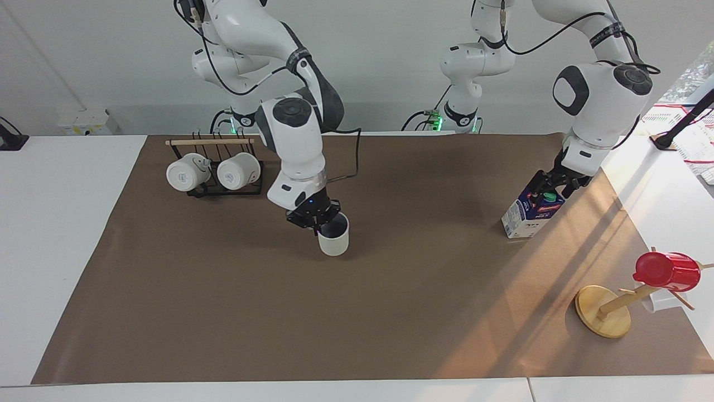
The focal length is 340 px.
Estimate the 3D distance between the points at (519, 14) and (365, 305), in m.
1.473
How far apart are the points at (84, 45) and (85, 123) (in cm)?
46.2
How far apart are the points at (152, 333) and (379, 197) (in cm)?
70.7
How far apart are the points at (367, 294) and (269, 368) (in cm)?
29.1
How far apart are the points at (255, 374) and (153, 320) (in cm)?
29.7
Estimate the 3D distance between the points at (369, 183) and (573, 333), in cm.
68.6
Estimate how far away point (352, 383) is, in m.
0.779
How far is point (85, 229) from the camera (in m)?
0.996
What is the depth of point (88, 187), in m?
1.084
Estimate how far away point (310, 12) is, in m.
1.493
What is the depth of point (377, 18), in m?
1.529
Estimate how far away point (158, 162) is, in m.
1.153
